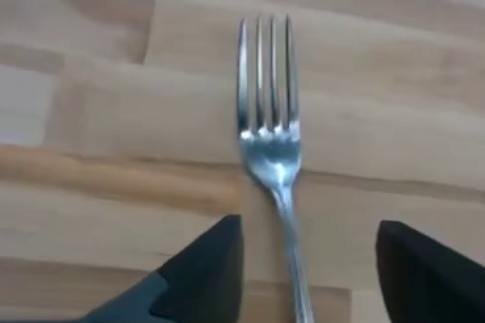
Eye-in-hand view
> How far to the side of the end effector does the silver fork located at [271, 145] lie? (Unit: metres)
0.010 m to the left
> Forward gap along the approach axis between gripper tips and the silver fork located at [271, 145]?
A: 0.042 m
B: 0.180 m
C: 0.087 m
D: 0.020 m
C
